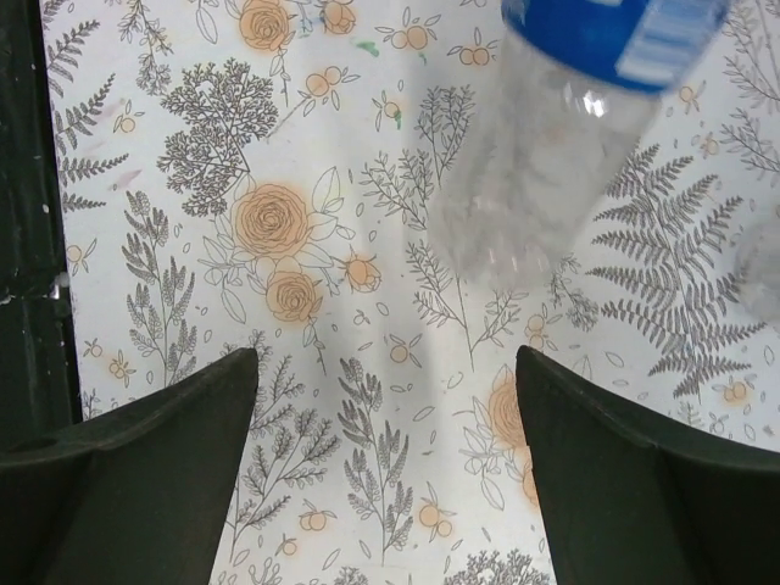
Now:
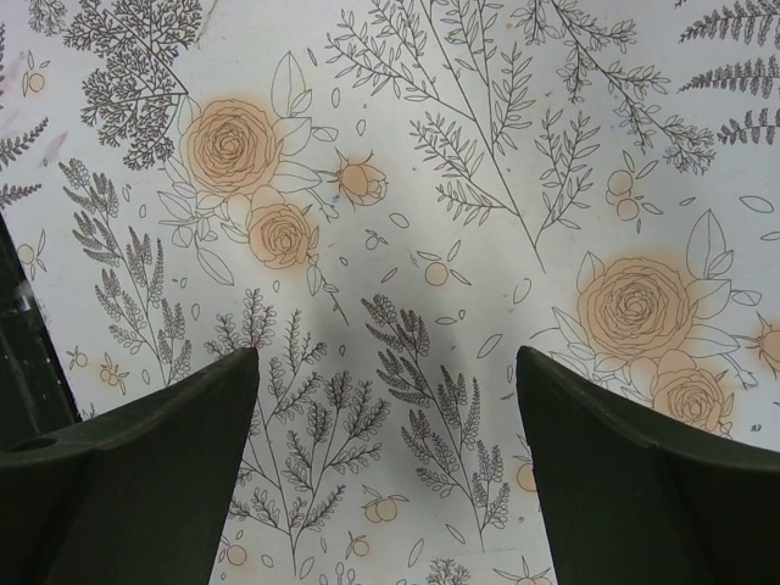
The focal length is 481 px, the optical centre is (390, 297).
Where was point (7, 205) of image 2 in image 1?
[70, 210]
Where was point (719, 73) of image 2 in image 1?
[610, 270]
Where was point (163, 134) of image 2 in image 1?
[221, 195]
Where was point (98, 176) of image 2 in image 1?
[157, 210]
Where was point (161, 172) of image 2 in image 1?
[211, 223]
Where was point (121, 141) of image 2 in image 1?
[184, 190]
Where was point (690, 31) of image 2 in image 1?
[598, 238]
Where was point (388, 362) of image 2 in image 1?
[347, 409]
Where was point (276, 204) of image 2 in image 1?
[294, 272]
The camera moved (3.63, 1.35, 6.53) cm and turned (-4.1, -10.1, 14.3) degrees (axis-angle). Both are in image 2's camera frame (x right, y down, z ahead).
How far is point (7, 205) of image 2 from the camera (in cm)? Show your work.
Same point in image 1: (70, 210)
Lens distortion: small
Corrected for the turn = (70, 210) rotated by (4.1, 10.1, -14.3) degrees = (163, 250)
Shift in x = 163 − 7 = 156 px
Pixels from centre = 163 − 390 = -227 px
Depth = (focal length × move right − pixels from centre × move ahead) / shift = (481 × 3.63 − (-227) × 6.53) / 156 = (1746.03 − (-1482.31)) / 156 = 3228.34 / 156 = 20.7 cm
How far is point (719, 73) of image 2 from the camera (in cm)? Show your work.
Same point in image 1: (610, 270)
Lens distortion: small
Corrected for the turn = (610, 270) rotated by (4.1, 10.1, -14.3) degrees = (705, 160)
Shift in y = 160 − 73 = 87 px
Pixels from centre = 160 − 297 = -137 px
Depth = (focal length × move down − pixels from centre × move ahead) / shift = (481 × 1.35 − (-137) × 6.53) / 87 = (649.35 − (-894.61)) / 87 = 1543.96 / 87 = 17.7 cm
